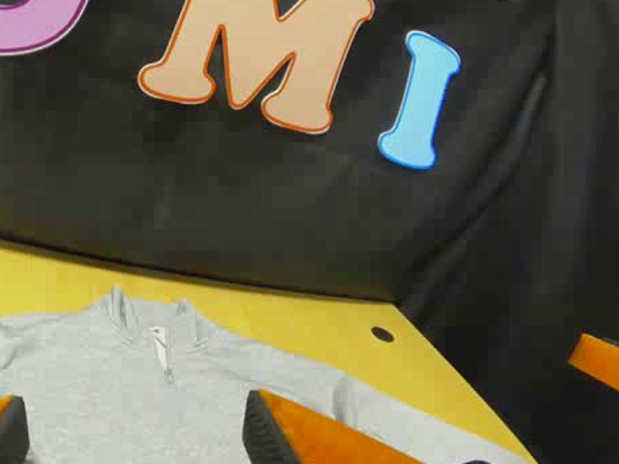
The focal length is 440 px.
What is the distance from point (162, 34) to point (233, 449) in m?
0.57

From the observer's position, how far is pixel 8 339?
14.55 inches

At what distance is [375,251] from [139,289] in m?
0.46

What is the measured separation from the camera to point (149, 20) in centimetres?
46.3

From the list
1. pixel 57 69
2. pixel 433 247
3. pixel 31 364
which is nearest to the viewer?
pixel 31 364

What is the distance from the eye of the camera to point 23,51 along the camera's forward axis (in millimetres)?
407

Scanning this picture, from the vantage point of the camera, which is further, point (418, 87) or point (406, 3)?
point (418, 87)

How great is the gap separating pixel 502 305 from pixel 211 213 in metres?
0.70

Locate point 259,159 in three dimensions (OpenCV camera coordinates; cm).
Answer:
(-7.3, -12.4, 64.7)

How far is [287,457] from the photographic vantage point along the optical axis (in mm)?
106

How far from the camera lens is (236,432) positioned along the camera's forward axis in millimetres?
422

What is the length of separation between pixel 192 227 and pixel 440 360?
0.56 metres

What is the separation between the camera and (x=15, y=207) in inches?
20.36

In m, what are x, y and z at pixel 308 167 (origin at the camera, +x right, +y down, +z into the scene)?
(0.001, -0.115, 0.693)

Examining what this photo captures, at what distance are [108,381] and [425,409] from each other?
0.48 metres

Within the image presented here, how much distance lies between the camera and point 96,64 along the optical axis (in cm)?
46.4

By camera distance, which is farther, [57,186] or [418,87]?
[418,87]

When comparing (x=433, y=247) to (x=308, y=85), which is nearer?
(x=308, y=85)

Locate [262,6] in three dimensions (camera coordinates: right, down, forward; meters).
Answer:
(-0.038, -0.346, 0.518)

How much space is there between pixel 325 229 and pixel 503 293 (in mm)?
483

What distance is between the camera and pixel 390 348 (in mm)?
764

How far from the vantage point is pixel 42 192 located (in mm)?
525

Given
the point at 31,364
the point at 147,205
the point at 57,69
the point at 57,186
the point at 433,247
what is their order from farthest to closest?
the point at 433,247 > the point at 147,205 > the point at 57,186 > the point at 57,69 > the point at 31,364
